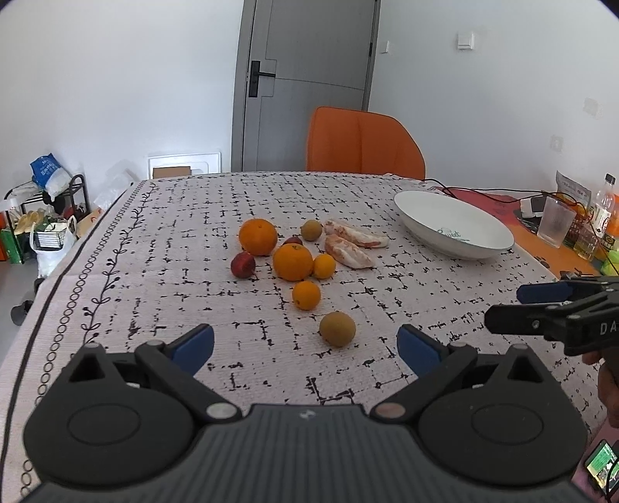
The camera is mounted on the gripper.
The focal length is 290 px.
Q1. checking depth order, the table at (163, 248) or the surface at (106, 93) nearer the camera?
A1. table at (163, 248)

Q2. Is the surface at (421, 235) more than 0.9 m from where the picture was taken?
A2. No

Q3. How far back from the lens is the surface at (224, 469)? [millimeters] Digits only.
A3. 40

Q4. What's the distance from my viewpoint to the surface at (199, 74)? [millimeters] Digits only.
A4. 1351

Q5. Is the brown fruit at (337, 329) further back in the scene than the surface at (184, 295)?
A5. No

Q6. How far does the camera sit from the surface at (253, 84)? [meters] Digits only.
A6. 1.474

